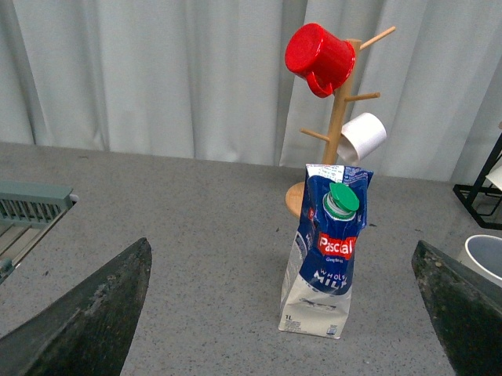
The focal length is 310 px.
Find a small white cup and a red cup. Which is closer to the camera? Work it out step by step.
Small white cup: at (363, 133), depth ≈ 50.9 cm
Red cup: at (319, 58), depth ≈ 39.5 cm
Depths: 39.5 < 50.9
Answer: red cup
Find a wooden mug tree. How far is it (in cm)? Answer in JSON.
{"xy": [342, 93], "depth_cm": 46.6}
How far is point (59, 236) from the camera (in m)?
0.496
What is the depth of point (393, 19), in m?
0.531
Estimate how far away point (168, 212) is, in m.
0.560
